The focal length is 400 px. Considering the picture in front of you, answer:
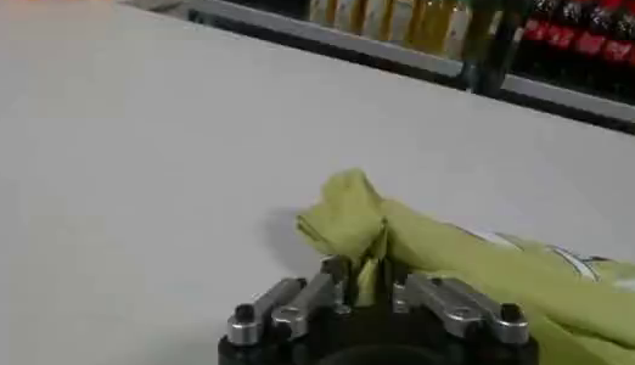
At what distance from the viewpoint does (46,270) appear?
0.192 meters

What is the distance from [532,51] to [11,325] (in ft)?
3.721

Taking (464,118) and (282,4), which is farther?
(282,4)

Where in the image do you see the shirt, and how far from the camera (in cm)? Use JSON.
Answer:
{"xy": [522, 288], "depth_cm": 22.8}

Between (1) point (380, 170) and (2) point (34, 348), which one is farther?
(1) point (380, 170)

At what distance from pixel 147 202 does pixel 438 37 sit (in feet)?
3.142

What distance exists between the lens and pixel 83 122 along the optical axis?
0.305 m

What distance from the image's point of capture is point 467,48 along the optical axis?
99.1cm

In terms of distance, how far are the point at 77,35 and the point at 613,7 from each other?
1121 millimetres

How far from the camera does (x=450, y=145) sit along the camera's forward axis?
40.2 centimetres

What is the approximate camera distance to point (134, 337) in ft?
0.567

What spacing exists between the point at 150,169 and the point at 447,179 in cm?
23.4

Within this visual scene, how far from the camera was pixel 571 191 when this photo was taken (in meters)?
0.369

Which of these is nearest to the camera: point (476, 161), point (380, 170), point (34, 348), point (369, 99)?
point (34, 348)

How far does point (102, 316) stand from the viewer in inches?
7.02

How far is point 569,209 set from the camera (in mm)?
339

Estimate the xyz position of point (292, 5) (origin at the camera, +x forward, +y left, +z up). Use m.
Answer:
(1.053, 0.065, 0.469)

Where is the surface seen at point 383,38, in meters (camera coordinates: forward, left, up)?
(1.043, -0.176, 0.381)
